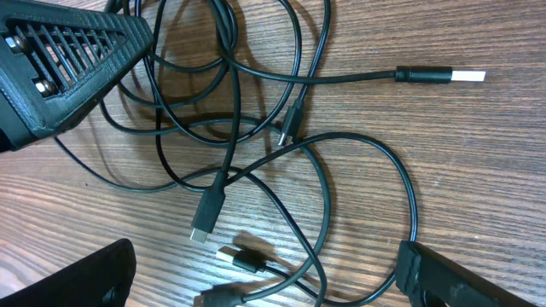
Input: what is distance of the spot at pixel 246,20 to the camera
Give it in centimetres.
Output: 17.1 cm
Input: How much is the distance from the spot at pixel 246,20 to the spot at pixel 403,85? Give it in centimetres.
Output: 10.0 cm
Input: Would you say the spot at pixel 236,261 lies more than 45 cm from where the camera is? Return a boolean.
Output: False
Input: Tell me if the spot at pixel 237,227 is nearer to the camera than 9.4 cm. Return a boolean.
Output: False
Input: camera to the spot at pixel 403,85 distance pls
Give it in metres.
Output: 0.137 m
